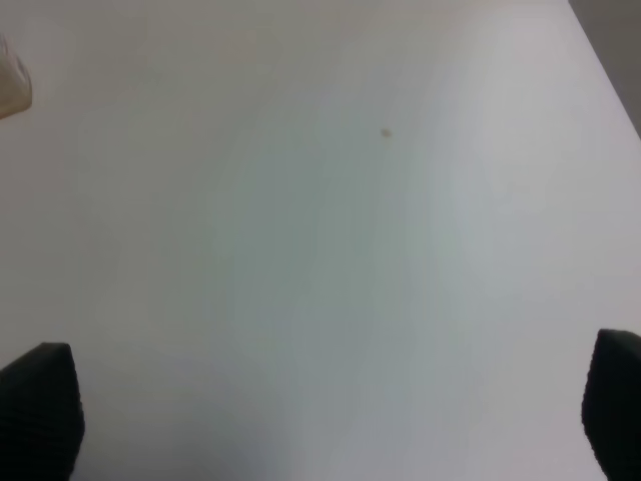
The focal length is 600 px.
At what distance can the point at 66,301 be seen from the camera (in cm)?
38.5

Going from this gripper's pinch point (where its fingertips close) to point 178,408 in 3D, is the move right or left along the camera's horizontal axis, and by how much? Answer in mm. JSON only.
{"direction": "left", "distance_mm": 84}

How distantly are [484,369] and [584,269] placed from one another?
3.89 inches

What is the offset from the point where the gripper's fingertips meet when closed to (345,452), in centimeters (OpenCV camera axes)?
(1.0, 8.2, 20.9)

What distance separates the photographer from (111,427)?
34.1 cm

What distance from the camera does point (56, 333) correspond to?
1.225ft

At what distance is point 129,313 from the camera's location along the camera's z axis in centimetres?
37.9

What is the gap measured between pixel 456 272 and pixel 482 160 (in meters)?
0.10

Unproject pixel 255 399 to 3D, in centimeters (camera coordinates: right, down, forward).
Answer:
(-3.6, 8.9, 34.6)

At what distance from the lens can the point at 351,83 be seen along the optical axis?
0.48 meters

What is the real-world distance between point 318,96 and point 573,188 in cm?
20.0

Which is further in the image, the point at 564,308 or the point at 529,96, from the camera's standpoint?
the point at 529,96

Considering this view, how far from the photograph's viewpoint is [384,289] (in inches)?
15.03

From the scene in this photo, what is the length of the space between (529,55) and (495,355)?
0.27 metres

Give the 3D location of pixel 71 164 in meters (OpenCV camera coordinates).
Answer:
(-0.180, -0.058, 0.444)

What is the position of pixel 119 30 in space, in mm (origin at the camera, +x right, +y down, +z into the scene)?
(-170, -183, 523)

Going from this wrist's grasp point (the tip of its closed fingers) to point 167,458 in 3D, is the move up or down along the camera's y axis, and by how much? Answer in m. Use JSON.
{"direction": "down", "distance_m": 0.085}

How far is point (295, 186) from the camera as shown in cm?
42.8

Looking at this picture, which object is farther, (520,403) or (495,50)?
(495,50)

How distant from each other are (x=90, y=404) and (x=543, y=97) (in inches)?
15.12

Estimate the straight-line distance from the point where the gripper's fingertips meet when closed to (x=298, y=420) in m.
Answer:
0.23

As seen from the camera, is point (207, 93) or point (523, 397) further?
point (207, 93)

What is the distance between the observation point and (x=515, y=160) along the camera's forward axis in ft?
1.43

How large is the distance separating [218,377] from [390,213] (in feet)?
0.52

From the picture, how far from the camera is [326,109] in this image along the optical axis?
1.538 feet
